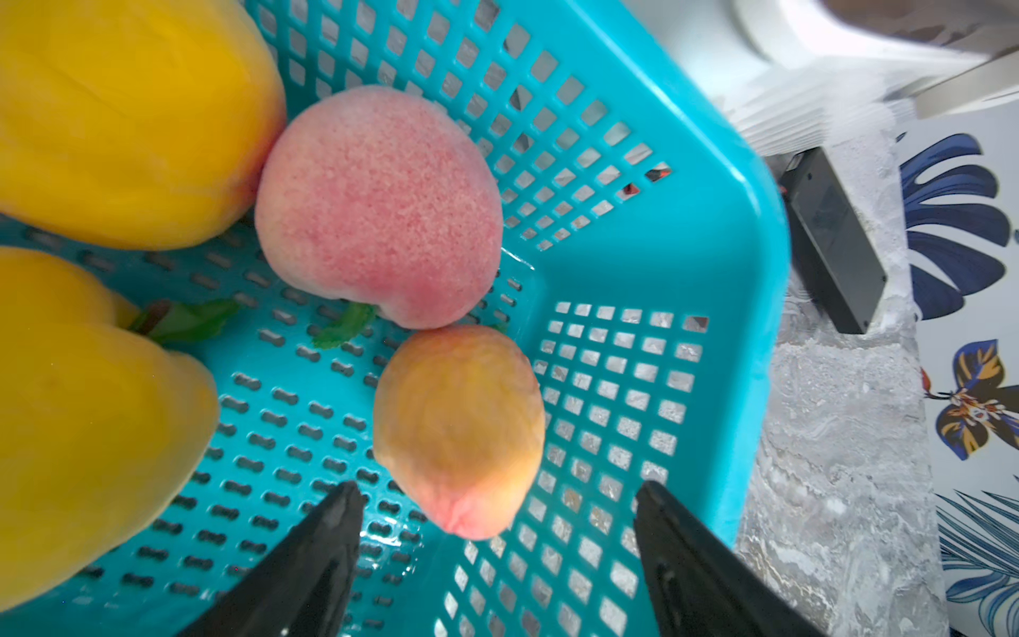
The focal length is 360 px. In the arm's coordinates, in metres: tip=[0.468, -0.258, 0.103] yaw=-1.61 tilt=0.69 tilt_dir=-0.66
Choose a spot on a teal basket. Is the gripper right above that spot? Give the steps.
Teal basket: pixel (635, 295)
Where the gripper would land: (476, 476)
Gap right in the picture: about 0.077 m
Gap up in the picture: about 0.057 m
Picture right, in the arm's axes = (cos(yaw), sin(yaw)) = (cos(-1.61), sin(-1.61)) = (-0.039, -0.999)
Picture up, in the arm's axes = (-sin(yaw), cos(yaw)) = (0.999, -0.039)
Move = gap right * picture right + gap up * picture up = 0.077 * (-0.039, -0.999) + 0.057 * (0.999, -0.039) = (0.054, -0.079) m
New position = tip + move = (0.468, -0.258) + (0.054, -0.079) = (0.522, -0.337) m
Length of the move = sqrt(0.054^2 + (-0.079)^2) = 0.096 m
Lined up (within 0.02 m)? 0.096 >= 0.02, so no
